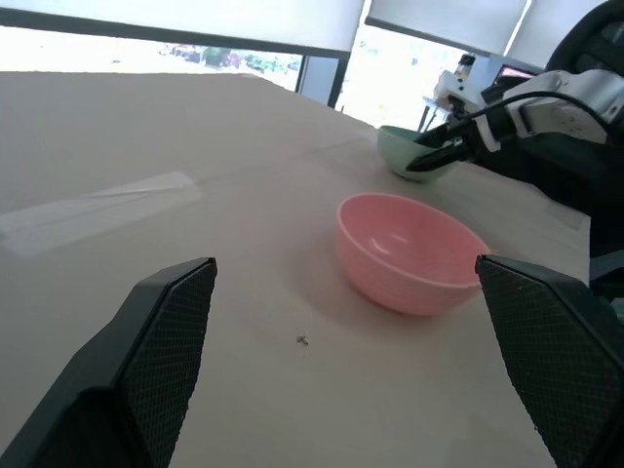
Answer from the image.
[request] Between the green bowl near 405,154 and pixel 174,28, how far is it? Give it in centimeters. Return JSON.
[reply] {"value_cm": 63.9}
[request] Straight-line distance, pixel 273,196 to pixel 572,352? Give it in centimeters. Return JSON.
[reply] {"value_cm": 36.8}
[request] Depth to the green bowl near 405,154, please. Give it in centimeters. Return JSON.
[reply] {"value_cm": 52.4}
